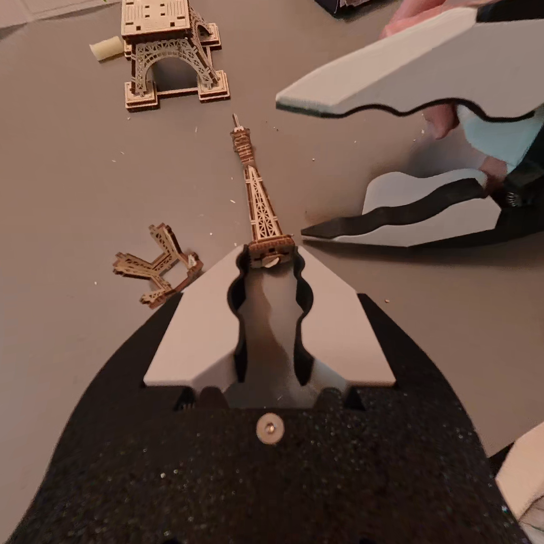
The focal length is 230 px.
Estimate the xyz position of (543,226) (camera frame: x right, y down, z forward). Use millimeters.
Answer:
(139, -23, 116)

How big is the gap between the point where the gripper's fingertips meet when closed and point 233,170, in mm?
72

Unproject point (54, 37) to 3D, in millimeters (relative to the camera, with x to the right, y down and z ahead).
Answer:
(-198, -214, 208)

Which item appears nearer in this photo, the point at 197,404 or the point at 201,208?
the point at 197,404

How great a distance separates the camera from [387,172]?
0.572 feet

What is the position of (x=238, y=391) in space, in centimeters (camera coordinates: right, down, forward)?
(-2.0, 7.1, 13.5)

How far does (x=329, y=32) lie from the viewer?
212 millimetres

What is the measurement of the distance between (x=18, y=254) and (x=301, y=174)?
20.6 centimetres

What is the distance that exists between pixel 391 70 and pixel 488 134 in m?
0.077

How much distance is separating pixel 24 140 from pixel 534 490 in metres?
0.462

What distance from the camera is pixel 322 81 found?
0.280ft

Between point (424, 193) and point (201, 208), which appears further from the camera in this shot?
point (201, 208)

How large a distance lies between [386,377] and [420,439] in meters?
0.015

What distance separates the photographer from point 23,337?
0.142 m

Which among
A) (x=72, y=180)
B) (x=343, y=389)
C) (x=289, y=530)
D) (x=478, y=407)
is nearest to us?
(x=289, y=530)

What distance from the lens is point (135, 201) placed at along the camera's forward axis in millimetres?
167

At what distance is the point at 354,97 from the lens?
0.274 ft

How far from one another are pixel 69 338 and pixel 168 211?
0.335ft

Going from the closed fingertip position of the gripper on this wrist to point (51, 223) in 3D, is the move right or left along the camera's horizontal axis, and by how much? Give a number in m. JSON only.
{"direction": "left", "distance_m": 0.156}

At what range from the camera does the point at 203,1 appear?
22.1cm

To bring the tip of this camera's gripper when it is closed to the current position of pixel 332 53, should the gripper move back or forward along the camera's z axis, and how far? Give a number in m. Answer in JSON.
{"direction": "forward", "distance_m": 0.052}

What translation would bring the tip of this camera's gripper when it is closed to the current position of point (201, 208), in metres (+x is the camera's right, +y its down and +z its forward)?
(-0.051, -0.032, 0.013)

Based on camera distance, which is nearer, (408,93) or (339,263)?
(408,93)

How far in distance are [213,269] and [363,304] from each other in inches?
2.74

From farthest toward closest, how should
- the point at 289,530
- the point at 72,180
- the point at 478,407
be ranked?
the point at 72,180 > the point at 478,407 > the point at 289,530

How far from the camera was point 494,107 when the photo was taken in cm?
8.3

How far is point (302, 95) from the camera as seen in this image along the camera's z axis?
8.9 centimetres
